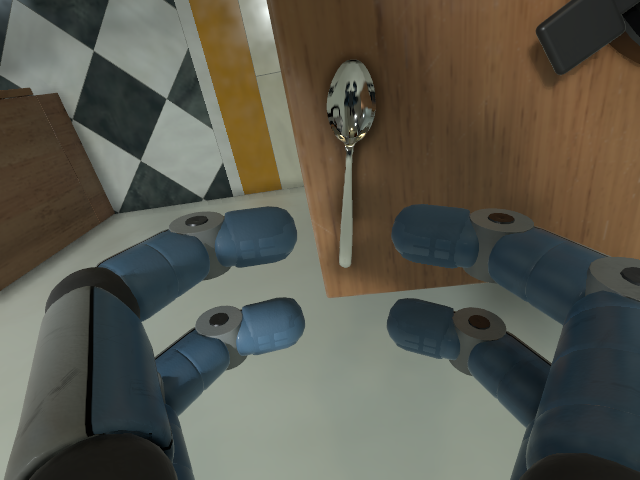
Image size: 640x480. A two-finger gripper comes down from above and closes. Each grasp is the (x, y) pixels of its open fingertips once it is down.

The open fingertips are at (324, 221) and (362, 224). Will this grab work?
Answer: No

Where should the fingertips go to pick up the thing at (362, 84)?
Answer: [[327, 160], [369, 162]]

